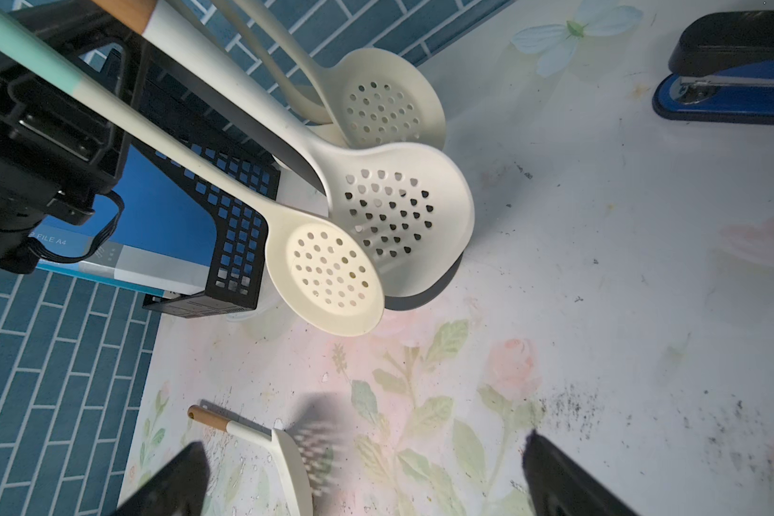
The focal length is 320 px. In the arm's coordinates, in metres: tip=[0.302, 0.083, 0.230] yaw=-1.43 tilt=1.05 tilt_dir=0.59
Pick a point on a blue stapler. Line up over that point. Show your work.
Blue stapler: at (735, 74)
Going straight down, the gripper lands at: (529, 439)
Gap right in the image ≈ 0.182 m
Gap up in the image ≈ 0.216 m
Image right, in the arm's axes = (cos(yaw), sin(yaw)) = (cos(-1.43), sin(-1.43)) = (0.140, -0.990)
Image up, in the arm's axes = (-sin(yaw), cos(yaw)) = (0.990, 0.140)
Move = gap right × image right + gap up × image up = 0.182 × (0.140, -0.990) + 0.216 × (0.990, 0.140) = (0.239, -0.150) m
Goal = tip + move = (0.302, 0.083) + (0.239, -0.150) = (0.541, -0.067) m
Distance to move = √(0.239² + (-0.150)²) = 0.282 m
Already lined up (within 0.02 m)? 0.282 ≥ 0.02, so no
